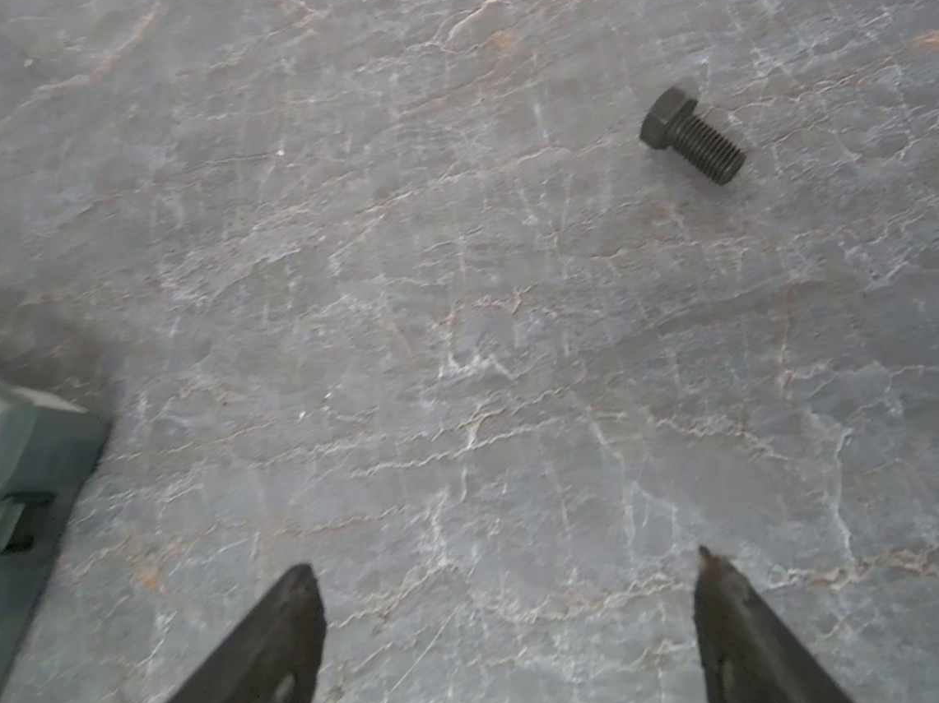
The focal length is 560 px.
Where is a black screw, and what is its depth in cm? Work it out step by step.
Location: (674, 128)
Endpoints: (650, 108), (740, 167)
Size in the image = √((740 - 650)² + (167 - 108)²) = 108 px
True size ≈ 4.1 cm
Depth = focal length × true size / size in the image = 560 × 4.1 / 108 = 21.3 cm
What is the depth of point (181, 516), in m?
0.271
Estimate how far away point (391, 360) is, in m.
0.259
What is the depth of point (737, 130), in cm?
23.8
